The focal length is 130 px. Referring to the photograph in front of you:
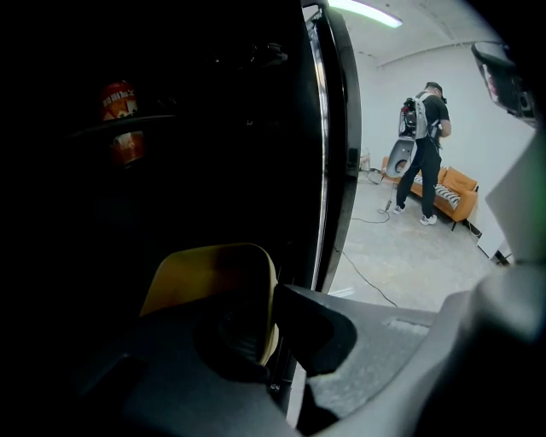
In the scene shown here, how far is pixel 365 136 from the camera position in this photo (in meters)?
2.426

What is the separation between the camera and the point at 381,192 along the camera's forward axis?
1771 millimetres

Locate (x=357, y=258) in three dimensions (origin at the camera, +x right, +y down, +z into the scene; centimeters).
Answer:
(68.7, 29.1, 90.3)

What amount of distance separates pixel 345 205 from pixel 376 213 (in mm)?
1631

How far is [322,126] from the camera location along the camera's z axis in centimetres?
13.5

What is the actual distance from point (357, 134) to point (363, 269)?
0.996 meters

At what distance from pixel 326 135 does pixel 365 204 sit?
6.101ft

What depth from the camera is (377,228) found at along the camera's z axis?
113.0cm

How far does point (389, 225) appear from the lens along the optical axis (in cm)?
112.7

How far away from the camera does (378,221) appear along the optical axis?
1214 millimetres

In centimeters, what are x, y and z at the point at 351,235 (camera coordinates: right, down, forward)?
(76.6, 12.9, 113.3)

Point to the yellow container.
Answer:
(209,278)

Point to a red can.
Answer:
(120, 103)

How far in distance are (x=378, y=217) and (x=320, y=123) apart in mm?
1662

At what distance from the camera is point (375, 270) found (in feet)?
2.532

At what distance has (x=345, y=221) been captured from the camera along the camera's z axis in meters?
0.215
